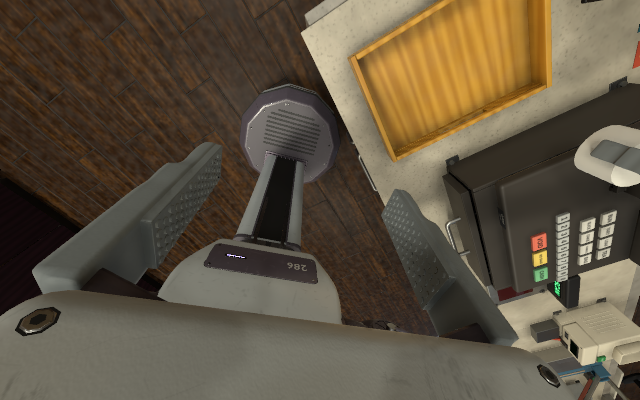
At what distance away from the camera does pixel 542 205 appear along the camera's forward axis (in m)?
0.503

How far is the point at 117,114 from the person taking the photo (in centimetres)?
136.3

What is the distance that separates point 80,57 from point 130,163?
585mm

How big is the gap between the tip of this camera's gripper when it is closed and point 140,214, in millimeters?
89

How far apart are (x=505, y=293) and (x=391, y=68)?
3.034 ft

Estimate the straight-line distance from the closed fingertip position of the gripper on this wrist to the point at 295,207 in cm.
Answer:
75.8

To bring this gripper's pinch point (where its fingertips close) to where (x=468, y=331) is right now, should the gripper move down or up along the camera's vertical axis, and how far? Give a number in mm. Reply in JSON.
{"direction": "down", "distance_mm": 51}

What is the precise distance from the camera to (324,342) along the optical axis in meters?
0.044

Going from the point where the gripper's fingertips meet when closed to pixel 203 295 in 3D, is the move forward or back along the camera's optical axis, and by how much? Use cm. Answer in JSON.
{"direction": "forward", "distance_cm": 17.4}

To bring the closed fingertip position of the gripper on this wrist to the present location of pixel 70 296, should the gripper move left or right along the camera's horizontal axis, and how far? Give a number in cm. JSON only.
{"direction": "left", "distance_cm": 3.5}

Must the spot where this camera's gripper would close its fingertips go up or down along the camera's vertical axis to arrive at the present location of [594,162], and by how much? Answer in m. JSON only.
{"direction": "up", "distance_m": 0.041}

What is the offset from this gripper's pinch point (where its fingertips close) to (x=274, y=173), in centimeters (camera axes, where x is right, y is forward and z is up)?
(-20.1, 93.0, 11.1)

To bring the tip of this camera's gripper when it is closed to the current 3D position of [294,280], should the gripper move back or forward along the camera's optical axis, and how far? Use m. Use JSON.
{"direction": "forward", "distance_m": 0.235}

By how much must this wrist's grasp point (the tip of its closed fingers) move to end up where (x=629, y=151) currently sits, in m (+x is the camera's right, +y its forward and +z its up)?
(0.367, 0.130, 0.047)

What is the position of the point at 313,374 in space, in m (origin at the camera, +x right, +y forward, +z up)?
(-0.001, 0.039, -0.029)

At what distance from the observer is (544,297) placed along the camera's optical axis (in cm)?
93.3

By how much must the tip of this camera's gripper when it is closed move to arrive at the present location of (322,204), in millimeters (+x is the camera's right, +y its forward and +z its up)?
(25, 1597, -43)

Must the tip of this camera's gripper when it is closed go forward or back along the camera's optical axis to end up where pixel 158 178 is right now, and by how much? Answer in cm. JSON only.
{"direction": "back", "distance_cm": 5.6}

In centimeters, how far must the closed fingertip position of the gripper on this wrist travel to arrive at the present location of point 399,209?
5.5

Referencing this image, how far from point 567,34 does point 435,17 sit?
27.5 cm
